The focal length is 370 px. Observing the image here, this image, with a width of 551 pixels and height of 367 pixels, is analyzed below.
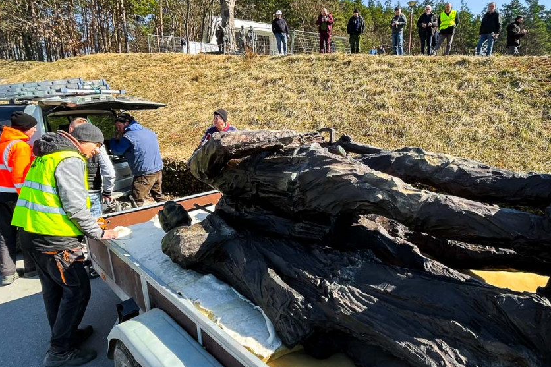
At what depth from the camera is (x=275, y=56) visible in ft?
51.3

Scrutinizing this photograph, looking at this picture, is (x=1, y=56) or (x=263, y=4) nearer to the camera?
(x=1, y=56)

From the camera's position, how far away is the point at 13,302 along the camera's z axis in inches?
175

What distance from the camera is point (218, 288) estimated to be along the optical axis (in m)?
2.55

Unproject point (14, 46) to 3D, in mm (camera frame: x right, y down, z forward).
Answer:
(-20193, -10638, 30049)

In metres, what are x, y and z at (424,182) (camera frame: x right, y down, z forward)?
(1.03, 0.00, 2.54)

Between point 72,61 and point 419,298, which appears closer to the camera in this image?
point 419,298

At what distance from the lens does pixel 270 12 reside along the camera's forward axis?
40.9 meters

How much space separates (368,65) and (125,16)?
24.5 meters

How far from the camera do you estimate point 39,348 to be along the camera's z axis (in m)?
3.62

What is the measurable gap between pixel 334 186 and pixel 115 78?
18.1 meters

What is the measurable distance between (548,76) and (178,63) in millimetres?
14585

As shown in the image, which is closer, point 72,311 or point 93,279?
point 72,311

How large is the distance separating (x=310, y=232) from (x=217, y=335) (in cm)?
100

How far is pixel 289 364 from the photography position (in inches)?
77.8

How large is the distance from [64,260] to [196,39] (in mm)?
31341

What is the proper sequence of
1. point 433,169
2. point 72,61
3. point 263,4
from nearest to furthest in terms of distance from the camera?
point 433,169 → point 72,61 → point 263,4

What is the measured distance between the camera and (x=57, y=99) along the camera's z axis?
5.08m

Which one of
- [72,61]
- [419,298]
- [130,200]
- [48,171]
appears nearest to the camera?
[419,298]

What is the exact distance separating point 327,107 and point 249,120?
253 centimetres

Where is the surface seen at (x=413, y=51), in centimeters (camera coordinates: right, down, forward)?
(1128, -1074, 2999)

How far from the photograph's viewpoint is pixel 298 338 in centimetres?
202

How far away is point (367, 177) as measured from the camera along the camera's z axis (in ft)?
7.39
